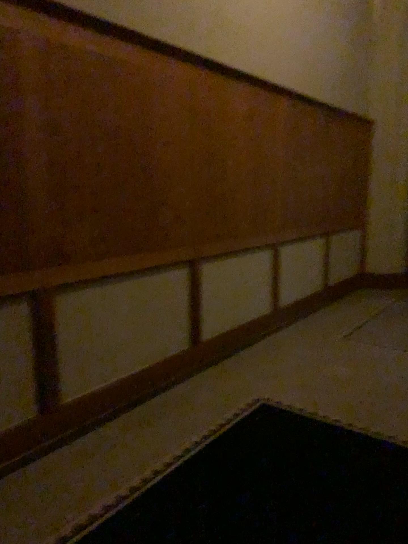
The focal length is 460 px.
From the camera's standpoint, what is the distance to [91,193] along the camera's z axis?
8.01ft

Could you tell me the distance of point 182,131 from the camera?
297 centimetres

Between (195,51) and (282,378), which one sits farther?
(282,378)

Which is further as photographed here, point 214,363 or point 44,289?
point 214,363

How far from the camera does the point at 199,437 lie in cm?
247

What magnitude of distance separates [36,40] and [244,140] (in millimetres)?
1801

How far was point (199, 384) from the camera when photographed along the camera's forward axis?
10.3 feet

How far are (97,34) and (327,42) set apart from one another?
9.91 ft

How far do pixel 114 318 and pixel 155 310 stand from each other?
350mm

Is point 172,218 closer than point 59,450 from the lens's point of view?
No

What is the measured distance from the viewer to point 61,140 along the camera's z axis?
2.26 m

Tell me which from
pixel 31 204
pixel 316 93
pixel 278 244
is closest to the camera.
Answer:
pixel 31 204

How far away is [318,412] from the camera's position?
9.05 ft

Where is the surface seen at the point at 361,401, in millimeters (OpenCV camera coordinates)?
(1005, 862, 2898)

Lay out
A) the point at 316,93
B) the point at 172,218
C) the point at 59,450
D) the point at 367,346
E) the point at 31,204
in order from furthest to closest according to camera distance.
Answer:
the point at 316,93 → the point at 367,346 → the point at 172,218 → the point at 59,450 → the point at 31,204

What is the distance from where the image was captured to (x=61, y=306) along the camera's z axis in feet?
7.82

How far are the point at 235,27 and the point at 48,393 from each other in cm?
282

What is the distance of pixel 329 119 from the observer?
4.75m

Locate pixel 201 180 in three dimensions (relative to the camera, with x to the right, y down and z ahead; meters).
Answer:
(-0.01, -0.59, 3.17)

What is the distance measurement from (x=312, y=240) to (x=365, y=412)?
2.26 m

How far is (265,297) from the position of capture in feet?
13.4

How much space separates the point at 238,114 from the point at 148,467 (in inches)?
98.4

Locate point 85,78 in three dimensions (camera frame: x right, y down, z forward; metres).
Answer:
(-0.60, -0.96, 2.33)
